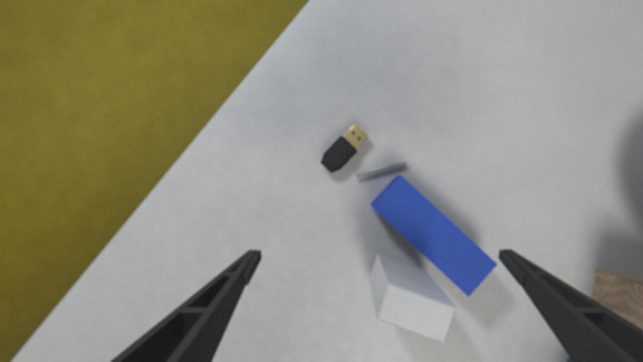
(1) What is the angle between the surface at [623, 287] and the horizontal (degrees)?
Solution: 90
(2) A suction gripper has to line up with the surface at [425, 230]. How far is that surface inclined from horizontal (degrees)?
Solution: 0
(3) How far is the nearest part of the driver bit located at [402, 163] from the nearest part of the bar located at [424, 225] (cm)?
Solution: 0.4
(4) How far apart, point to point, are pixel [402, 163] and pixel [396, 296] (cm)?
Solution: 9.0
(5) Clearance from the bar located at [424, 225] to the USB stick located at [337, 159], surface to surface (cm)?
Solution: 3.0
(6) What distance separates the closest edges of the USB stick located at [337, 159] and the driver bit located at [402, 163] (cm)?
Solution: 1.0
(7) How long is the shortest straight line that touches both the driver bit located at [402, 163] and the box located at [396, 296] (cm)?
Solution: 5.0
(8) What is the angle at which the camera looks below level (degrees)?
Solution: 85
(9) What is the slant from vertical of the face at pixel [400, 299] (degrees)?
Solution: 90
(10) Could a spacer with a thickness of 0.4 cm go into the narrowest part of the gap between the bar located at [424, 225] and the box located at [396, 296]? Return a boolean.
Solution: true
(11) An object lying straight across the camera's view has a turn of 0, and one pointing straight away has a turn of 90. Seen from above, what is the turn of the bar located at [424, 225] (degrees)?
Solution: 43
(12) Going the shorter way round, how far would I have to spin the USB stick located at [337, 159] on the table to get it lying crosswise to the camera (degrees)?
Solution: 46
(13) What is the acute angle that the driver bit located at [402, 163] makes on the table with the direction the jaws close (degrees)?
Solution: 15
